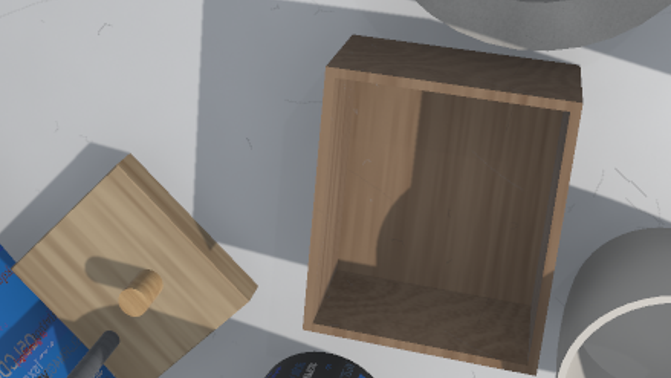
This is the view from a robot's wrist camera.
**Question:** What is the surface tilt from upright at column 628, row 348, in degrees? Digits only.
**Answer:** 90

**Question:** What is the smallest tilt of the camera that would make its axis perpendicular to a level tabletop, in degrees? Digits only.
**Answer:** 25

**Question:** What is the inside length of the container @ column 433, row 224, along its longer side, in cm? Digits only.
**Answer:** 8.2

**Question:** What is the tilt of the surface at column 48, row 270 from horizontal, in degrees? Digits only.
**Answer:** 0

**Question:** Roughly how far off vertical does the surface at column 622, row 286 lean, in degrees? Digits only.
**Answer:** 1

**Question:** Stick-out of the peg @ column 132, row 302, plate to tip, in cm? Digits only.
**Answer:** 1.5

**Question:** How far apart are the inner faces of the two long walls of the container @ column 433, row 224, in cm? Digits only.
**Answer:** 6.7

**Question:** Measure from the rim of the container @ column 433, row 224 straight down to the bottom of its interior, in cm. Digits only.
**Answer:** 3.8

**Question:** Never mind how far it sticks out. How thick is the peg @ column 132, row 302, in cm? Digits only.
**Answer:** 1.1

